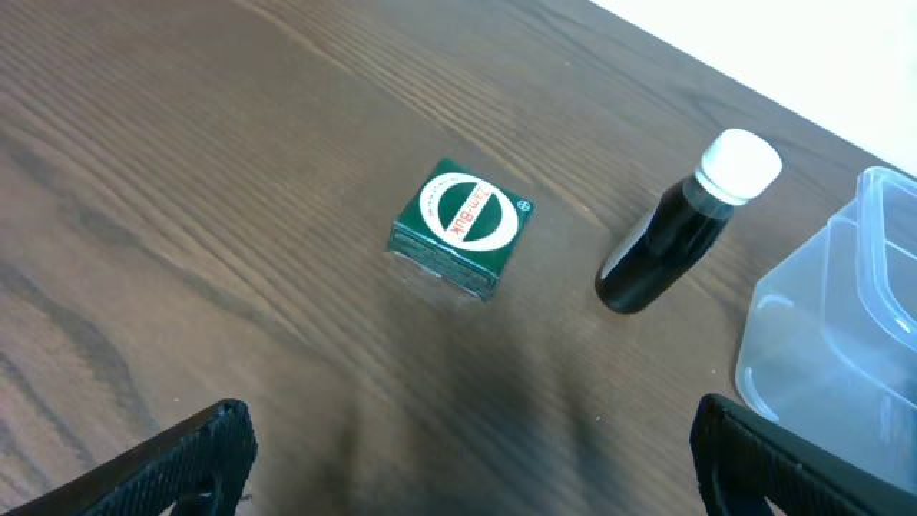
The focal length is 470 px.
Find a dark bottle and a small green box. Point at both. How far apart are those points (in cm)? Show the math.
Dark bottle: pixel (674, 235), depth: about 23.1 cm
Small green box: pixel (460, 222), depth: about 25.1 cm
Difference in the image plane: about 10.7 cm
Depth difference = 25.1 - 23.1 = 2.0 cm
Total distance = sqrt(difference in the image plane^2 + depth difference^2) = sqrt(10.7^2 + 2.0^2) = 10.9 cm
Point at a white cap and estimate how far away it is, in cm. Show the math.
Pixel: (740, 165)
Edges: (710, 193), (763, 140)
Span in pixels = sqrt((763 - 710)^2 + (193 - 140)^2) = 75 px
Actual span: about 3.4 cm
Distance from the camera = focal length * actual span / span in pixels = 470 * 3.4 / 75 = 21.3 cm
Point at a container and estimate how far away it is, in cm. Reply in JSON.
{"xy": [826, 370], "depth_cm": 22.2}
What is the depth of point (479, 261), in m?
0.240
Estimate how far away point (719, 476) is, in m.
0.085
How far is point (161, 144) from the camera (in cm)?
26.3
